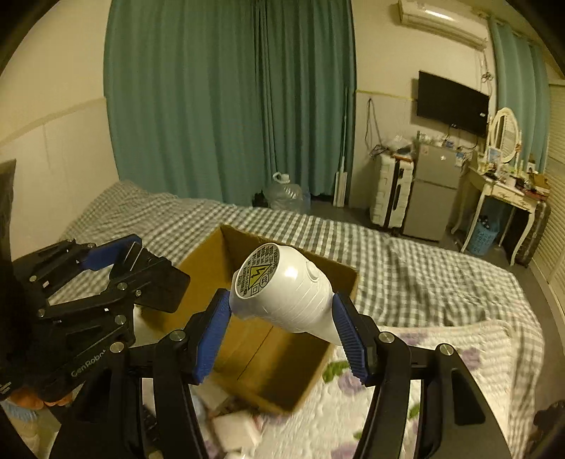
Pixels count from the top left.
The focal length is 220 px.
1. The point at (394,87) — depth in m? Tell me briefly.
1.38 m.
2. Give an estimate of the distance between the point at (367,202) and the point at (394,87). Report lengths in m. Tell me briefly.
My estimate is 1.19 m.
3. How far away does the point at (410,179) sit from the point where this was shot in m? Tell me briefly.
Depth: 1.40 m.
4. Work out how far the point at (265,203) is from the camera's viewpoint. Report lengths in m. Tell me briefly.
Close to 2.00 m.
